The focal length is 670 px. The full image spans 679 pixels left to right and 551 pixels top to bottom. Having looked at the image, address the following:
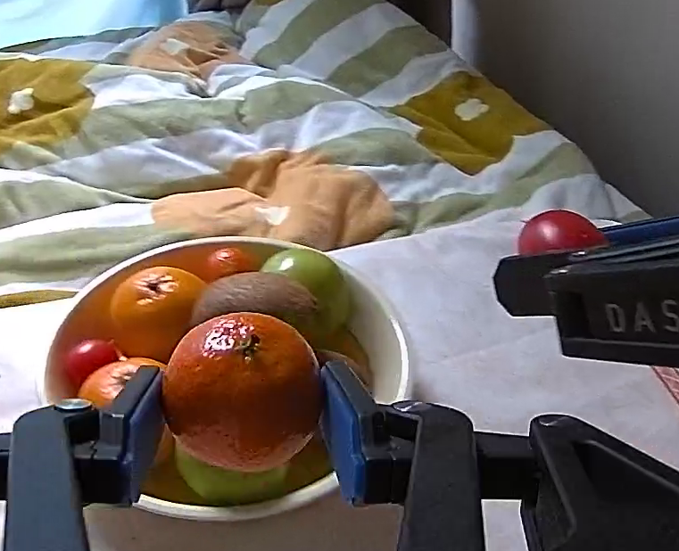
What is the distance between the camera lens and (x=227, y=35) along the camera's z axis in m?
1.238

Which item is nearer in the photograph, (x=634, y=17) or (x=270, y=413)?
(x=270, y=413)

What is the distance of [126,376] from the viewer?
1.016 feet

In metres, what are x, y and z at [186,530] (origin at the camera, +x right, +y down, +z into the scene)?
(-0.072, 0.126, 0.304)

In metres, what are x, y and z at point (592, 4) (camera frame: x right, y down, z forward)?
(0.465, -0.470, 1.059)

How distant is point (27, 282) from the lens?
0.699m

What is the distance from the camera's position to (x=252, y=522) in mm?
310

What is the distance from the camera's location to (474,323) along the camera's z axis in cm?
42.6

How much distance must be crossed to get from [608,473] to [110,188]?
0.832m

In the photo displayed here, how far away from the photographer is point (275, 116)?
93.4cm

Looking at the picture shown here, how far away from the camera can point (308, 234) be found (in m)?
0.771

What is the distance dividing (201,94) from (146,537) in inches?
31.87

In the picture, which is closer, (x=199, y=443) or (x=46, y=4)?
(x=199, y=443)

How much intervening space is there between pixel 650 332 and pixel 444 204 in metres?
0.728

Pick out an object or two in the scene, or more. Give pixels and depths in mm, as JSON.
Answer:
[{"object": "mandarin", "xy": [242, 390], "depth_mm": 132}]

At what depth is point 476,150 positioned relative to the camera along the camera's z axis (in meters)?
0.926

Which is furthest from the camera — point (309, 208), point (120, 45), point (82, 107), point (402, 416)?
point (120, 45)

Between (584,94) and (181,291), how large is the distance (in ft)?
3.358
